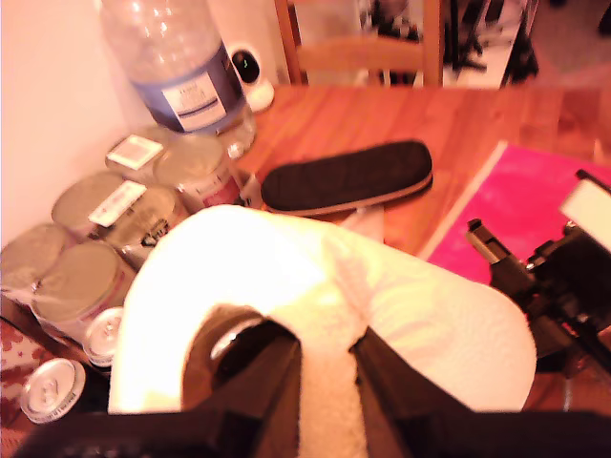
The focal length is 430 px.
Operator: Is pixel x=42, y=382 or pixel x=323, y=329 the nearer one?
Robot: Pixel x=323, y=329, it seems.
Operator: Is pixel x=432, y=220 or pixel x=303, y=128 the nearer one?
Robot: Pixel x=432, y=220, it seems.
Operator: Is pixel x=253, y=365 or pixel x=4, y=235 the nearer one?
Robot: Pixel x=253, y=365, it seems.
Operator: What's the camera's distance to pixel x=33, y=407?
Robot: Pixel x=33, y=407 sits about 39.2cm away.
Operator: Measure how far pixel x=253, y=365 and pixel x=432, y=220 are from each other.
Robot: It comes to 48.8cm.
